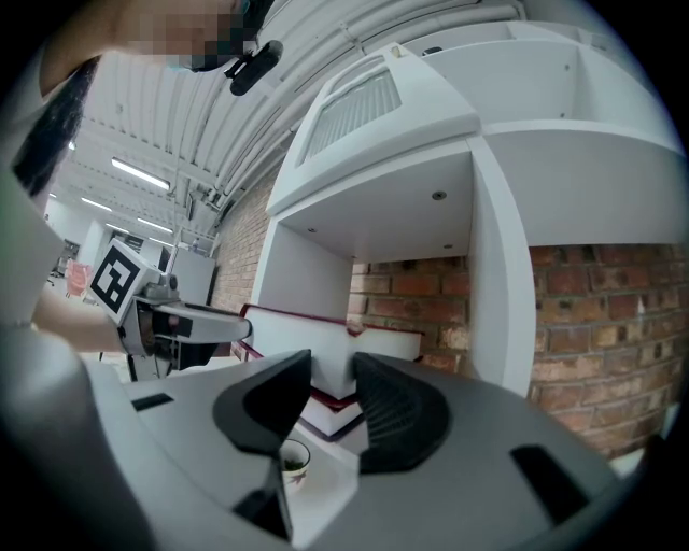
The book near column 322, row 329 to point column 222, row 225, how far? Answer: Straight line: 344.6 cm.
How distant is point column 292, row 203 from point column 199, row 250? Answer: Close to 255.5 cm.
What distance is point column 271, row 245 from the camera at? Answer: It's about 23.5 cm away.
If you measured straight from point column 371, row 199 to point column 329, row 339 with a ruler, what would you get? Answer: Best guess: 14.6 cm.
